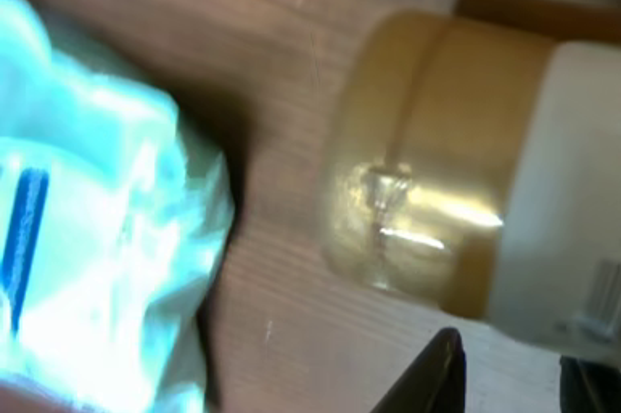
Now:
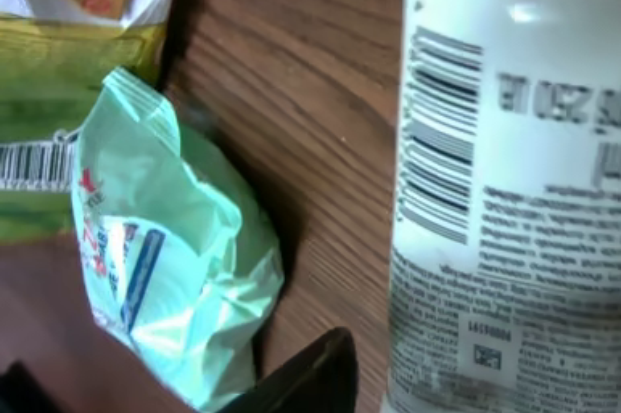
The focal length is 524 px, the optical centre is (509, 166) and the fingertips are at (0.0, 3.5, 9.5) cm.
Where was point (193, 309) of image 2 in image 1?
[114, 268]
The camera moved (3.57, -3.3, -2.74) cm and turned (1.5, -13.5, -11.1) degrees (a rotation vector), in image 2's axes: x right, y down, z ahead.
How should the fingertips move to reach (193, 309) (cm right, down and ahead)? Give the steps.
Match in image 1: (114, 268)
Lens distortion: small
Without the rotation = (114, 268) rotated by (-1.5, 13.5, 11.1) degrees = (268, 211)
Parallax in y = 211 - 309 = -98 px
Pixels from centre = 211 - 166 = 45 px
Depth = (focal length * move down - pixels from centre * move ahead) / parallax = (524 * (-3.3) - 45 * (-2.74)) / (-98) = (-1729.2 - (-123.3)) / (-98) = -1605.9 / (-98) = 16.4 cm
Right of the camera = (x - centre x) * depth / focal length = (193 - 509) * 16.4 / 524 = -9.9 cm
Down from the camera = (y - centre y) * depth / focal length = (309 - 166) * 16.4 / 524 = 4.5 cm
From the fingertips = (right, down, depth) - fingertips = (-9.9, 4.5, 16.4) - (0.0, 3.5, 9.5) = (-9.9, 1.0, 6.9) cm
Between the fingers? no
